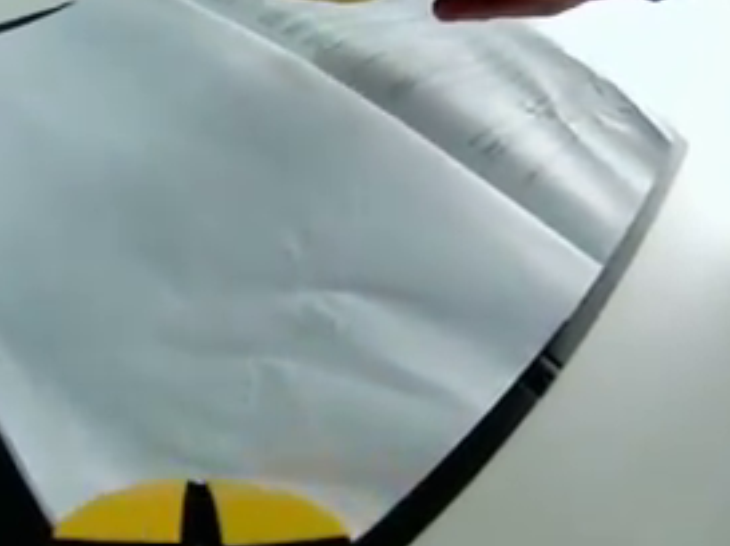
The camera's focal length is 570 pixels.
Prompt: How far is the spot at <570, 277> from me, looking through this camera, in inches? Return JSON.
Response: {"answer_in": 7.7}

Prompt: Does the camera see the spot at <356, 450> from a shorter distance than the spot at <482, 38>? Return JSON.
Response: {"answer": true}

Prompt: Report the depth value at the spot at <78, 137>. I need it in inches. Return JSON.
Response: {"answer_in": 7.6}

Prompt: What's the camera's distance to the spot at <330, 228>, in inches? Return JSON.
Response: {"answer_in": 7.3}

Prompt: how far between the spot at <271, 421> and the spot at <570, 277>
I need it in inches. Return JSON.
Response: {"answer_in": 4.7}

